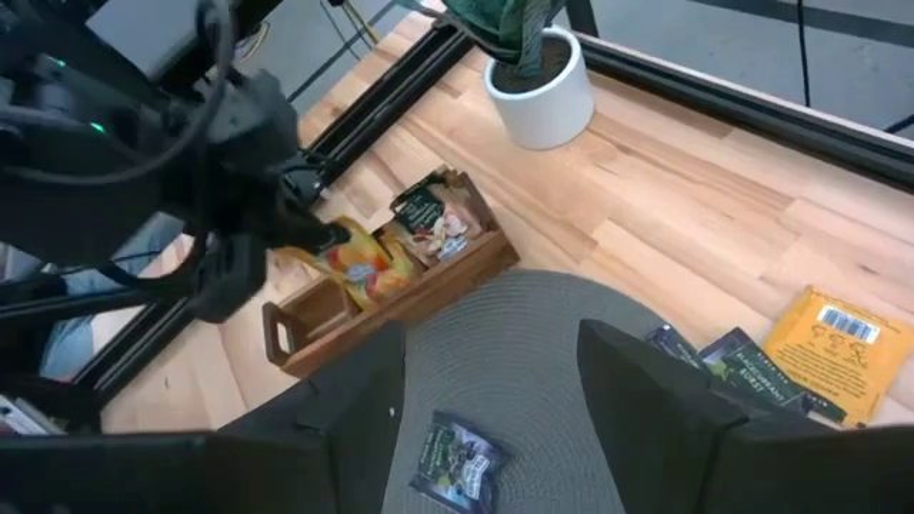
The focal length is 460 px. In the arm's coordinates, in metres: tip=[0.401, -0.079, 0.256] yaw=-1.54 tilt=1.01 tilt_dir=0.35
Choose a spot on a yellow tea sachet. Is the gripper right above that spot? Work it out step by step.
Yellow tea sachet: pixel (839, 347)
Going straight down, the gripper lands at: (645, 479)
Error right in the image ≈ 0.133 m
Error up in the image ≈ 0.069 m
Image right, in the arm's axes = (cos(yaw), sin(yaw)) = (cos(-1.54), sin(-1.54)) = (0.031, -1.000)
Image up, in the arm's axes = (-sin(yaw), cos(yaw)) = (1.000, 0.031)
Move = error right × image right + error up × image up = 0.133 × (0.031, -1.000) + 0.069 × (1.000, 0.031) = (0.073, -0.131) m
Target = tip + move = (0.401, -0.079) + (0.073, -0.131) = (0.474, -0.210) m
Length of the move = √(0.073² + (-0.131)²) = 0.150 m
Lined up (within 0.02 m)? 0.150 ≥ 0.02, so no
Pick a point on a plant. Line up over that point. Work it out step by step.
Plant: pixel (503, 23)
Going straight down, the gripper lands at: (645, 479)
Error right in the image ≈ -0.023 m
Error up in the image ≈ 0.326 m
Image right, in the arm's axes = (cos(yaw), sin(yaw)) = (cos(-1.54), sin(-1.54)) = (0.031, -1.000)
Image up, in the arm's axes = (-sin(yaw), cos(yaw)) = (1.000, 0.031)
Move = error right × image right + error up × image up = -0.023 × (0.031, -1.000) + 0.326 × (1.000, 0.031) = (0.325, 0.033) m
Target = tip + move = (0.401, -0.079) + (0.325, 0.033) = (0.726, -0.046) m
Length of the move = √(0.325² + 0.033²) = 0.327 m
Lined up to begin with (within 0.02 m)? 0.327 ≥ 0.02, so no
